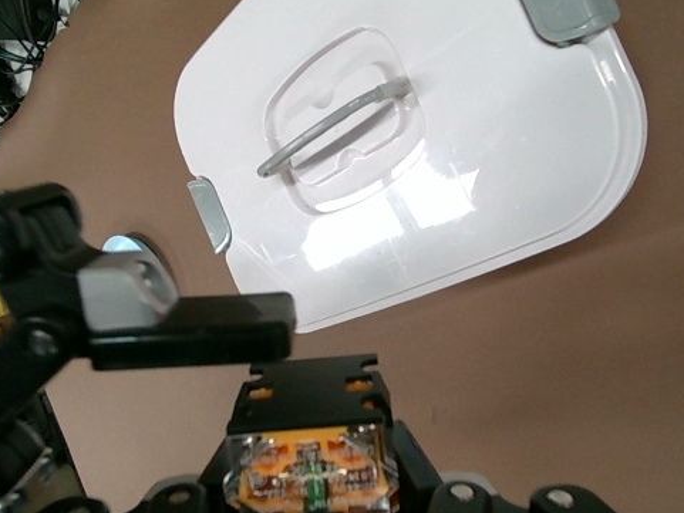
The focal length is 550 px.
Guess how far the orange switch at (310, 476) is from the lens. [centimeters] 11.2 cm.
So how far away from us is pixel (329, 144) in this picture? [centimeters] 36.6 cm.
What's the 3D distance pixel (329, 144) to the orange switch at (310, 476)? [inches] 11.0 in.
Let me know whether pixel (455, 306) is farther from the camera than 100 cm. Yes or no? No.
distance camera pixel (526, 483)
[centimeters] 50.0 cm.
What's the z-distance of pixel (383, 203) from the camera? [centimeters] 35.1 cm.
